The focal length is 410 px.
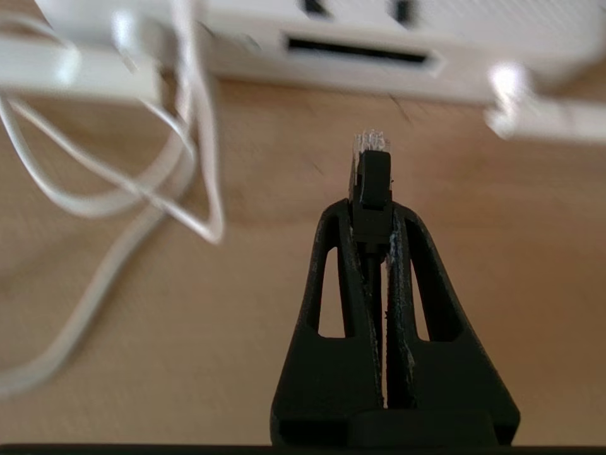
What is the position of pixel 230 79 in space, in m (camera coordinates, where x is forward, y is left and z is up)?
(0.193, 0.033, 0.068)

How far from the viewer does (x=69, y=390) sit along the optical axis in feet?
0.497

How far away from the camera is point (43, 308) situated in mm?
158

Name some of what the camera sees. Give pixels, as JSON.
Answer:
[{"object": "ethernet cable", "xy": [372, 141]}]

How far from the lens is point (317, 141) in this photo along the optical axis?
0.621ft

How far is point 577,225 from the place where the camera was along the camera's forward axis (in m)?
0.201

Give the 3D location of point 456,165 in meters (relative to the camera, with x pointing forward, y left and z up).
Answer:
(0.199, -0.076, 0.031)

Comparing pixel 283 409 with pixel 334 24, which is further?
pixel 334 24

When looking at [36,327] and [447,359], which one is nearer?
[447,359]

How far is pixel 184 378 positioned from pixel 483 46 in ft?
0.593

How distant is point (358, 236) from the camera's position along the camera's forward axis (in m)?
0.111

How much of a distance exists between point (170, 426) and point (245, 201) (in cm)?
9.0

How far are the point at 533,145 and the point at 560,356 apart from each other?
0.355 feet

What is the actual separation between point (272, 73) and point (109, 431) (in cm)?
15.7

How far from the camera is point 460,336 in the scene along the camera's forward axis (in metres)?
0.081

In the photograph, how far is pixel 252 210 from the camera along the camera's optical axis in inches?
6.95

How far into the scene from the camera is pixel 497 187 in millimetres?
200

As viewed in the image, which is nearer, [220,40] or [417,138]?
[220,40]
